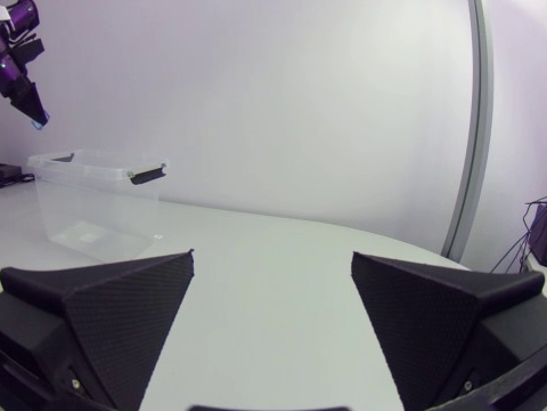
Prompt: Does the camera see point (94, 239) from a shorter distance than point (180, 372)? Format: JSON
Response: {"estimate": false}

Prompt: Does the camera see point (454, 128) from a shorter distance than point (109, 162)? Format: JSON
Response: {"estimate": false}

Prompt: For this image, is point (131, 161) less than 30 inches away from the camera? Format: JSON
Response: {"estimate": true}

